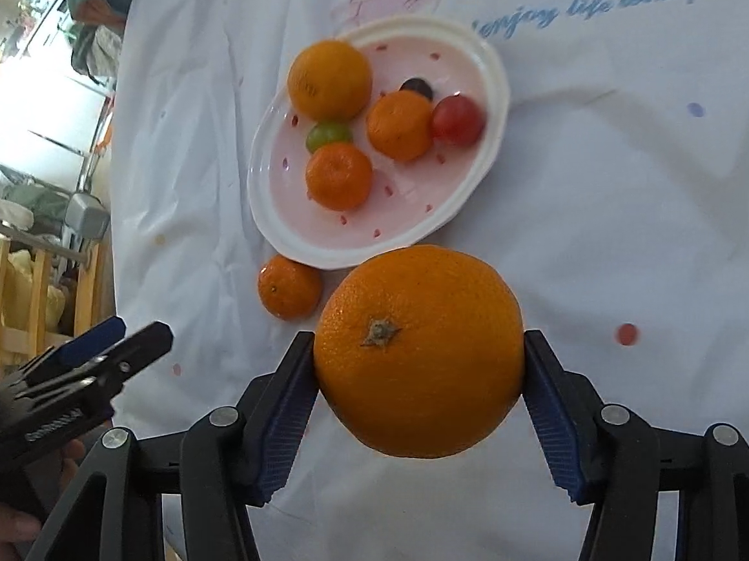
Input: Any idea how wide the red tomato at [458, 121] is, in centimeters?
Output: About 3.1 centimeters
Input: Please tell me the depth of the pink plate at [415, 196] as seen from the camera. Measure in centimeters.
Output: About 24.5 centimeters
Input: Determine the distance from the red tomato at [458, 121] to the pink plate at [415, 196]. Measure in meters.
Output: About 0.054 meters
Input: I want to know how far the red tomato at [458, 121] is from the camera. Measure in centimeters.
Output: About 22.0 centimeters
